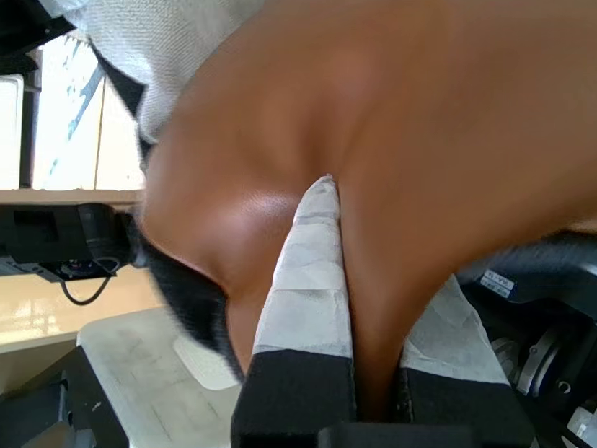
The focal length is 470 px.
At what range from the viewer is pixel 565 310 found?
20.89 inches

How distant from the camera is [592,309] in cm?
50.8

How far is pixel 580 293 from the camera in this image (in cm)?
51.7

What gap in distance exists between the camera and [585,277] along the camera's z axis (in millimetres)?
514

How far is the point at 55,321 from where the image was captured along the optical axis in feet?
2.886
